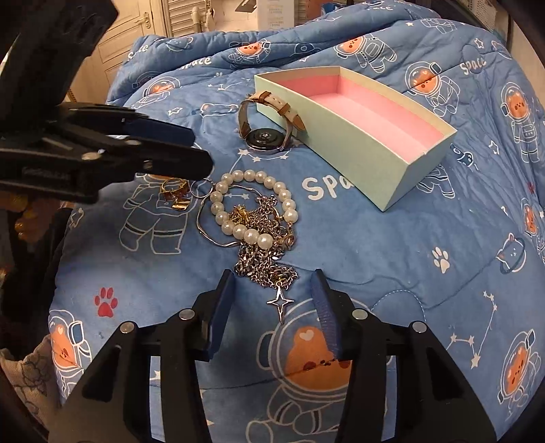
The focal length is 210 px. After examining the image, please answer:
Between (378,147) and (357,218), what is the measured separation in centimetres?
5.4

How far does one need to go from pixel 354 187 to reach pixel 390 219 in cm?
4.1

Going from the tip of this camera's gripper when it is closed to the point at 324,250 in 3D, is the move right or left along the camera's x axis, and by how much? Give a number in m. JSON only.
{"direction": "right", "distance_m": 0.033}

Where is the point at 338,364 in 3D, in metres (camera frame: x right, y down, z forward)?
(0.037, 0.081, 0.093)

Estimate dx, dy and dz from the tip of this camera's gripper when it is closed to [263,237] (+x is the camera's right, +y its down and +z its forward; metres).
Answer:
(-0.007, -0.026, 0.001)

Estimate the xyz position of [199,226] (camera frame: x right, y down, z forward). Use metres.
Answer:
(-0.051, 0.005, 0.140)

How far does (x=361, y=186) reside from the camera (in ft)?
0.510

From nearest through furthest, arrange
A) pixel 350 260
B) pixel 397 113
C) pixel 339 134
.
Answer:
pixel 350 260 < pixel 339 134 < pixel 397 113

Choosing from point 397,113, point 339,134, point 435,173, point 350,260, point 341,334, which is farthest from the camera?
point 397,113

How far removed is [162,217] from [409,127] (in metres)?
0.293

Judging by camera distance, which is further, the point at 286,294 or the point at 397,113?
the point at 397,113

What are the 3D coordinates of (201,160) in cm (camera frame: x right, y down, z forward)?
(-4.0, -3.4, 11.0)

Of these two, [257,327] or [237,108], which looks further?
[237,108]

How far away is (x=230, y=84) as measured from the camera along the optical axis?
0.285 meters

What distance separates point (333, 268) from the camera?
125 mm

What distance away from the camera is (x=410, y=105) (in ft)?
0.621

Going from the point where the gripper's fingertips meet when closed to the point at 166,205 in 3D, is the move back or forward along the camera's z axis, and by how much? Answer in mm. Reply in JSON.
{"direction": "forward", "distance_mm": 21}

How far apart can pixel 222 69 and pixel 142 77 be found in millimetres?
176

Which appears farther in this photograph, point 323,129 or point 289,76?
point 289,76

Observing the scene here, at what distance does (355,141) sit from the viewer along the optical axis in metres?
0.139

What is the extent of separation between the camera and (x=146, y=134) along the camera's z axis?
0.425 feet

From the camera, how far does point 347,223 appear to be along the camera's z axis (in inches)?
5.63

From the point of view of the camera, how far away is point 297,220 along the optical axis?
0.145 metres

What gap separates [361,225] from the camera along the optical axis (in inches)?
5.57

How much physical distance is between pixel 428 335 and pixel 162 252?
15.3 centimetres

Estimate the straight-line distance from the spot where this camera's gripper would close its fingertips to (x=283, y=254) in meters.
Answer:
0.016

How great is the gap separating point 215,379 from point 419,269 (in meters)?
0.150
